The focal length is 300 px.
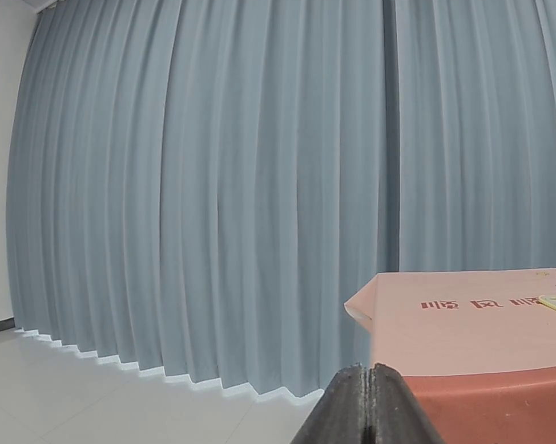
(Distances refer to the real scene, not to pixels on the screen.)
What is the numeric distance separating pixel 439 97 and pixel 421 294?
102.0cm

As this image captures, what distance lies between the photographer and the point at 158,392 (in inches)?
57.12

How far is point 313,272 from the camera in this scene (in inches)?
52.95

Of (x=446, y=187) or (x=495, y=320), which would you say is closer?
(x=495, y=320)

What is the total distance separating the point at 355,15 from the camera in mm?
1241

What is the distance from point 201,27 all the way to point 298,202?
1.16 metres

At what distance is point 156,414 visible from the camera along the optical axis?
1.26m

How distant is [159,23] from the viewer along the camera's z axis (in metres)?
1.64

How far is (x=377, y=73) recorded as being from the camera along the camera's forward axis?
47.04 inches

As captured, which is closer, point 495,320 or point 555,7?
point 495,320

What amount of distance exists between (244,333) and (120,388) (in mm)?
791

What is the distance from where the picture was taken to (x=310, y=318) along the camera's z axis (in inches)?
53.49

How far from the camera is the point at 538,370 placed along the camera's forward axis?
0.623ft

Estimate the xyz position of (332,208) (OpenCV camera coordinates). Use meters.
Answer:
(0.232, -0.059, 1.266)

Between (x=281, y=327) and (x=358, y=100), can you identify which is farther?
(x=281, y=327)

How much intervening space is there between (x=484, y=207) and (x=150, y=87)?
187.4 centimetres

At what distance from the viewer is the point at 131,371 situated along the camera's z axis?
1668 millimetres

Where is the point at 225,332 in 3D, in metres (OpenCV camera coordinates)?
(-0.283, 0.554, 1.489)

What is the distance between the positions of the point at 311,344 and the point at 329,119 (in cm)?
105.8

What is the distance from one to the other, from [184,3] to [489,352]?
2.13m

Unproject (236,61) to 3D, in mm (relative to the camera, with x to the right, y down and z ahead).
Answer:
(-250, -830, 1462)
